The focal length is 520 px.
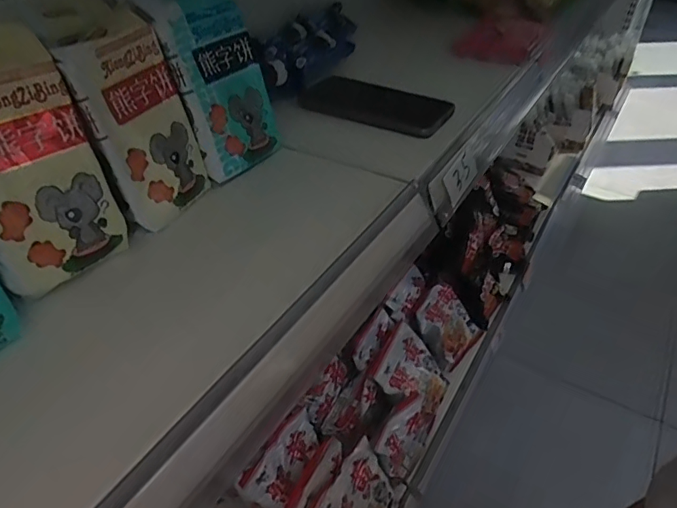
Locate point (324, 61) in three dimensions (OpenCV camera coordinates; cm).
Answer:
(-1.7, -23.8, 64.9)

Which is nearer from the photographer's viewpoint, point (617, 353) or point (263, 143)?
point (263, 143)

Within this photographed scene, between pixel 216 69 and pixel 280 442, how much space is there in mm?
482

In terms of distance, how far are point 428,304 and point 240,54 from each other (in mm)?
594

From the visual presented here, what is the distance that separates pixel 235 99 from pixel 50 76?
15.8 cm

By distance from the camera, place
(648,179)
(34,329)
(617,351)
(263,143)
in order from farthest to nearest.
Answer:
(648,179) → (617,351) → (263,143) → (34,329)

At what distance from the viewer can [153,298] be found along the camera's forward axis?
1.258 ft

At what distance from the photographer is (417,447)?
77.6cm

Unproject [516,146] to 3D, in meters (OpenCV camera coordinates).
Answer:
(0.518, -0.311, 1.524)

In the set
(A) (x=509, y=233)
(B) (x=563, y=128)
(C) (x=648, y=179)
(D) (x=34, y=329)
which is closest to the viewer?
(D) (x=34, y=329)

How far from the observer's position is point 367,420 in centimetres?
81.5

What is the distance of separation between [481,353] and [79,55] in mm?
865

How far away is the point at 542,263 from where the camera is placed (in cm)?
135.6

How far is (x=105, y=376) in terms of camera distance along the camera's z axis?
1.156ft

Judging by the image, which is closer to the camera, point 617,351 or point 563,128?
point 617,351

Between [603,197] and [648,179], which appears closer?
[603,197]

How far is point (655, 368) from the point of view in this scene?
1.38 metres

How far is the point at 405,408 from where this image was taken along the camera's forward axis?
755mm

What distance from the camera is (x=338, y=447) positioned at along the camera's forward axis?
0.70 metres

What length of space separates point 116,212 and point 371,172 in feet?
0.73

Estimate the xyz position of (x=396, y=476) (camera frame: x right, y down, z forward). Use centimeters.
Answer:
(8.2, 31.8, 74.9)

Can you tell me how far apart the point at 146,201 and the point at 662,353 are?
1.42m

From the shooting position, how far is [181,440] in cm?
27.2
